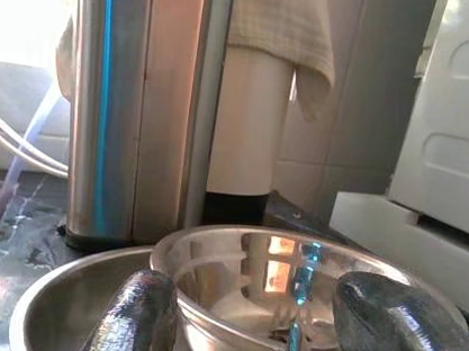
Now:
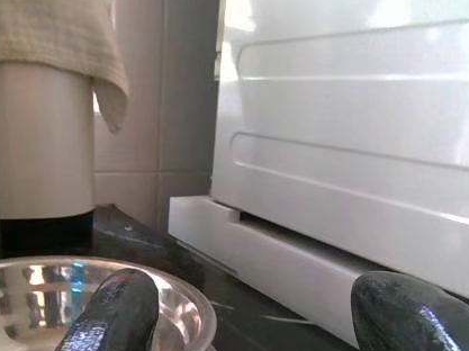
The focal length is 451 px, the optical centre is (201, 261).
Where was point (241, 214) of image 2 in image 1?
[420, 217]
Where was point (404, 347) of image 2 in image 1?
on the gripper
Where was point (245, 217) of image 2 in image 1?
[425, 221]
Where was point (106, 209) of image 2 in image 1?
[271, 195]
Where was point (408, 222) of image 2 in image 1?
out of view
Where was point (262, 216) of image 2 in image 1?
[450, 222]
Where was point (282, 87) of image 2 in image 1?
out of view
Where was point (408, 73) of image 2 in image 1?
out of view
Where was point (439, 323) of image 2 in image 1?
on the gripper
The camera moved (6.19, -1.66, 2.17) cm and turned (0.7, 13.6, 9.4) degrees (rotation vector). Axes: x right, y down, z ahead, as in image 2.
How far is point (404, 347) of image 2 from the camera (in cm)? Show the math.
In image 1: it moves with the camera, so can't triangulate
Depth by eye ≈ 7.7 cm
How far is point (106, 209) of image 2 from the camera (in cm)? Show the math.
In image 1: (271, 195)
Lens distortion: small
Without the rotation = (271, 195) rotated by (-0.7, -13.6, -9.4) degrees = (153, 199)
Parallax in x = 153 - 106 = 47 px
Pixels from centre = 153 - 201 = -48 px
Depth = (focal length * move right - pixels from centre * move ahead) / parallax = (451 * 6.19 - (-48) * 2.17) / 47 = (2791.69 - (-104.16)) / 47 = 2895.85 / 47 = 61.6 cm
